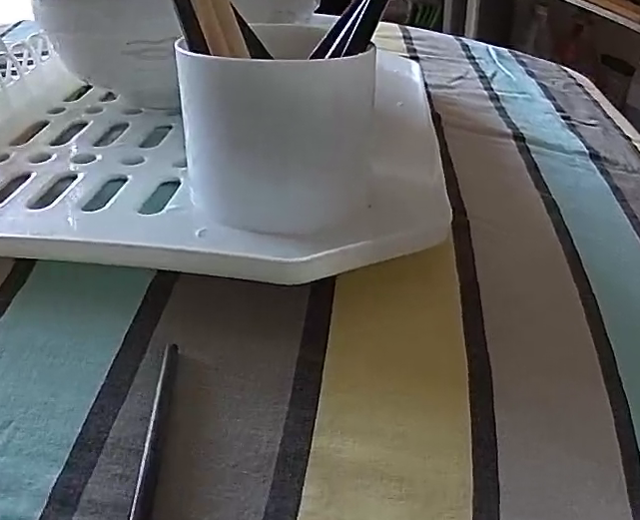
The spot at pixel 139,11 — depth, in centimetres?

The camera is 25.5cm from the spot at pixel 139,11.

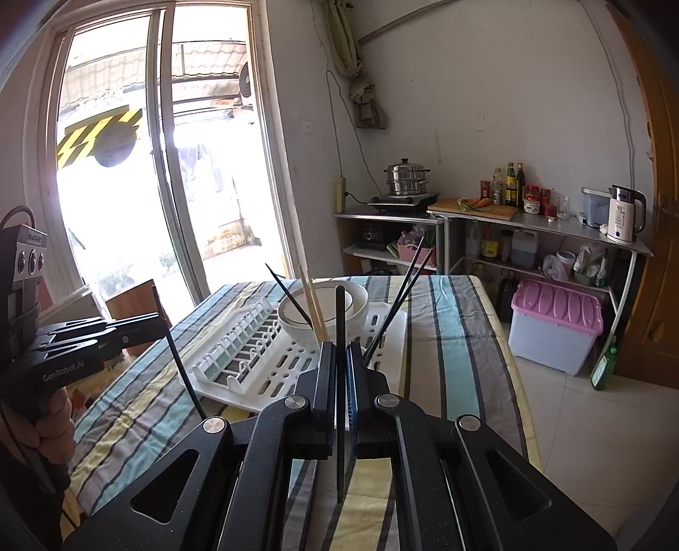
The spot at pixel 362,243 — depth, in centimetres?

The camera is 177.1cm from the spot at pixel 362,243.

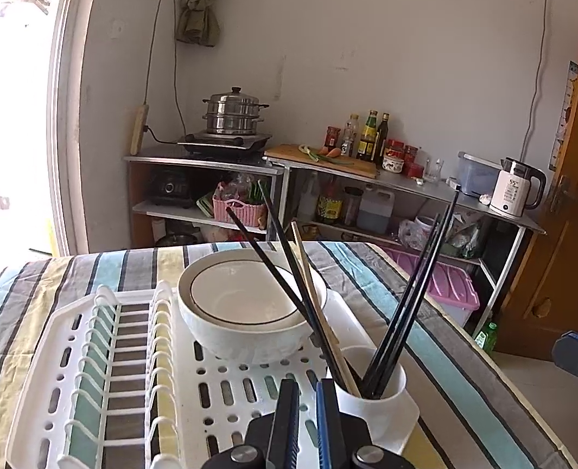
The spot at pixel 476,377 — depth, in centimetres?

The camera is 35.0cm from the spot at pixel 476,377.

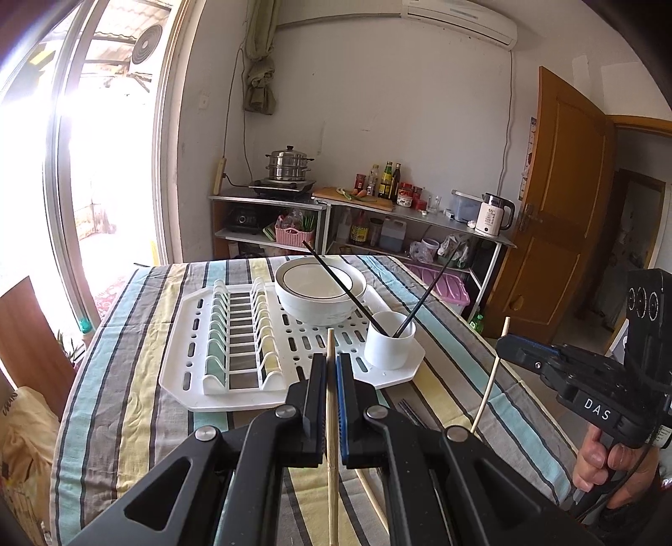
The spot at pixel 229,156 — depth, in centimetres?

The camera is 141.1cm from the spot at pixel 229,156.

